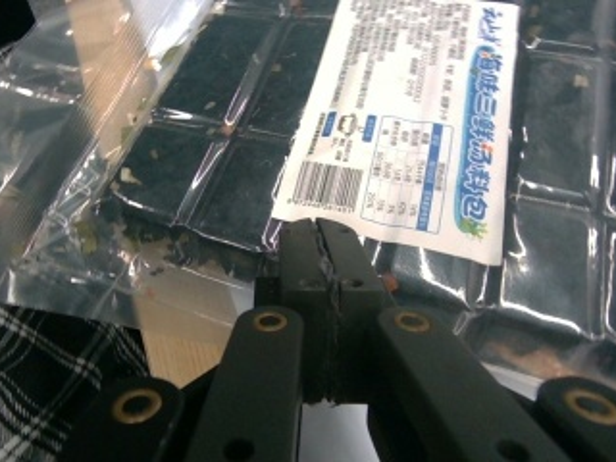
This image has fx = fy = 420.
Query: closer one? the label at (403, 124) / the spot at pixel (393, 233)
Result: spot at pixel (393, 233)
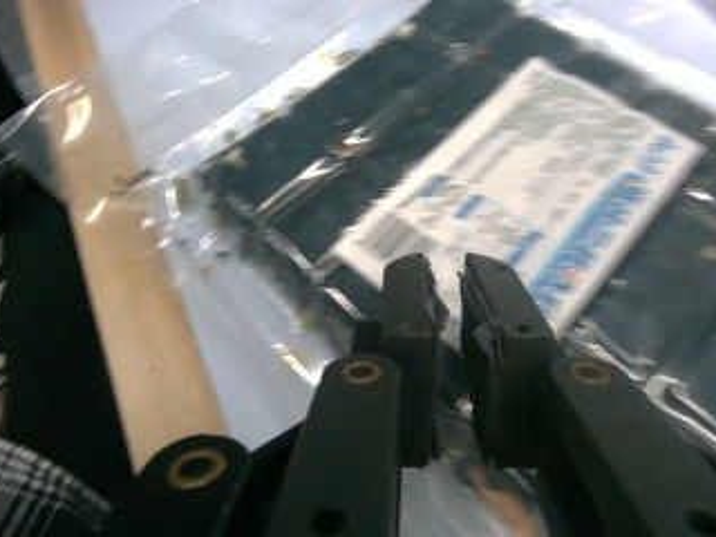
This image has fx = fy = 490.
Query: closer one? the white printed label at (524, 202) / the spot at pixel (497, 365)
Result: spot at pixel (497, 365)
